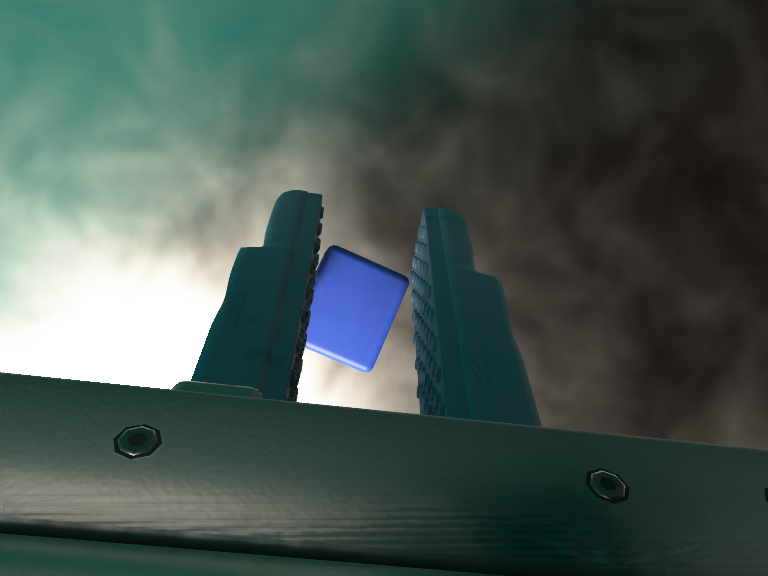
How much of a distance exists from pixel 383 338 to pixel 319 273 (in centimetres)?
2.2

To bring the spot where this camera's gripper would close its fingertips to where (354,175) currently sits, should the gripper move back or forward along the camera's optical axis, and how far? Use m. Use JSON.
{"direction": "forward", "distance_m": 0.185}

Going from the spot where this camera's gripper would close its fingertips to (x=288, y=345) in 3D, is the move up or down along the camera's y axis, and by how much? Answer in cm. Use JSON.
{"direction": "down", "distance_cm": 2.2}

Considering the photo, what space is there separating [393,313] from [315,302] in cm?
1.9

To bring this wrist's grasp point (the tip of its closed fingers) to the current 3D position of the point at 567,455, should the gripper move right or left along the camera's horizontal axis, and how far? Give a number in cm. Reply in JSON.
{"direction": "right", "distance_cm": 2.5}

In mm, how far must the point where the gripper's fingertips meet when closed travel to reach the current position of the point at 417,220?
191

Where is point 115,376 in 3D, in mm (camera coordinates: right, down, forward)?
(-137, 45, 342)

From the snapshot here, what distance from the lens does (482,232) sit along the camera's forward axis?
354mm

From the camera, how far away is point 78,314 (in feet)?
1.11

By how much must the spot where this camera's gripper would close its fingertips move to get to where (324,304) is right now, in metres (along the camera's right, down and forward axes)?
(-0.011, 0.017, -0.002)

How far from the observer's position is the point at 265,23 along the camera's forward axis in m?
0.34

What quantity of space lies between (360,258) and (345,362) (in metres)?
0.03

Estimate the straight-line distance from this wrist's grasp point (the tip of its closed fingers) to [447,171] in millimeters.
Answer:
198

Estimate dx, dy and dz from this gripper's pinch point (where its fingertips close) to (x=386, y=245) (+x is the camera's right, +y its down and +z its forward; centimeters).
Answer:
(0.5, -1.0, 18.7)

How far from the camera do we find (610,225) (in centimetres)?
36.0

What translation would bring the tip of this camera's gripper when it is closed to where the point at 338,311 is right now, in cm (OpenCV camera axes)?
(-0.7, 1.8, -0.2)

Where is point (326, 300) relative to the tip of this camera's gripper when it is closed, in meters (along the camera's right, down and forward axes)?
(-0.010, 0.016, -0.002)

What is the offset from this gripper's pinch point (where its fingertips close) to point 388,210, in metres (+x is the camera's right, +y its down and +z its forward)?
(0.006, -0.028, 0.187)

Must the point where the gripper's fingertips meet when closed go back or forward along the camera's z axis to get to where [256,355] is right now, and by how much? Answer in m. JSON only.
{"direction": "back", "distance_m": 0.061}

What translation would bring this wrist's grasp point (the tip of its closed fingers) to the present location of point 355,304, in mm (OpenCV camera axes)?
(-3, 17, -1)
